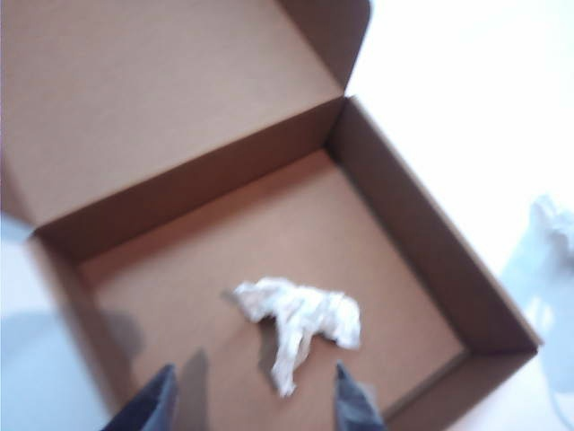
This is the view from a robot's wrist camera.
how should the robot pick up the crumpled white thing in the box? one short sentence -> pinch it gently around the middle bunched-up part and lift slowly so it doesn't tear.
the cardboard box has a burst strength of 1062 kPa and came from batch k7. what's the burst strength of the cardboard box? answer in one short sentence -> the box's burst strength is 1062 kPa.
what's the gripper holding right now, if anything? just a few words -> nothing at the moment
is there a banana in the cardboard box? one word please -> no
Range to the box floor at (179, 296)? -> roughly 0.256 meters
